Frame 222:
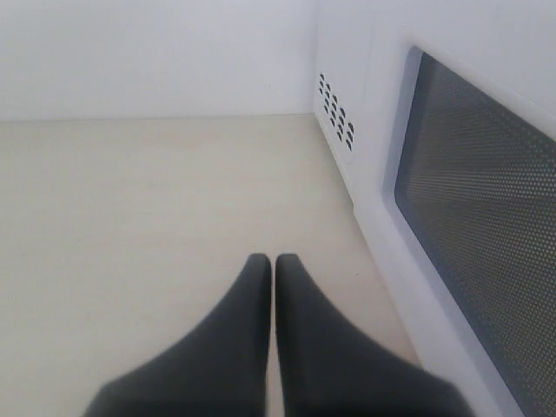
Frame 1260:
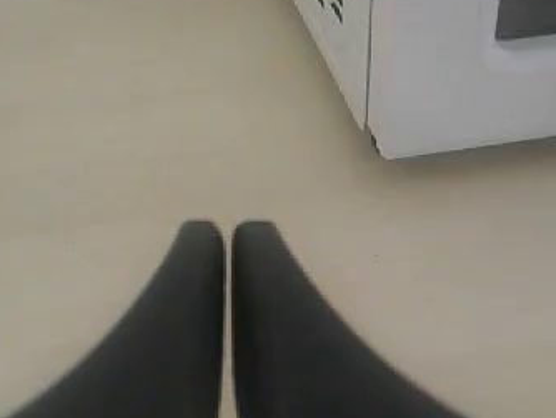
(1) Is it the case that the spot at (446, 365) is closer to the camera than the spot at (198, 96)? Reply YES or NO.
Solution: YES.
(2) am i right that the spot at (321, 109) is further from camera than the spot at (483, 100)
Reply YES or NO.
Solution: YES.
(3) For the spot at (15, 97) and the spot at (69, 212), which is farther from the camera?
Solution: spot at (15, 97)
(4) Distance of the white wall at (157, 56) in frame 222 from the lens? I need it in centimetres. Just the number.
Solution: 59.9
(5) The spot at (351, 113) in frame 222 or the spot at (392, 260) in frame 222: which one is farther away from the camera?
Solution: spot at (351, 113) in frame 222
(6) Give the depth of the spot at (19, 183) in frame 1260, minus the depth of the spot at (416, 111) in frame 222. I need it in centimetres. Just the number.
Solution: 14.1
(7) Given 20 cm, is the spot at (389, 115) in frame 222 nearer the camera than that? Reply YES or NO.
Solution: NO.
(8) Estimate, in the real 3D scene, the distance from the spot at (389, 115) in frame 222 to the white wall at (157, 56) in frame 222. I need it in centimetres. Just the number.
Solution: 38.6
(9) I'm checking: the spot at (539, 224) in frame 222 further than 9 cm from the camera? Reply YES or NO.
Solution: YES.
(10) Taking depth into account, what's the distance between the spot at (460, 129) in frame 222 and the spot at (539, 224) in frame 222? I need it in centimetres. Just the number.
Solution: 7.6
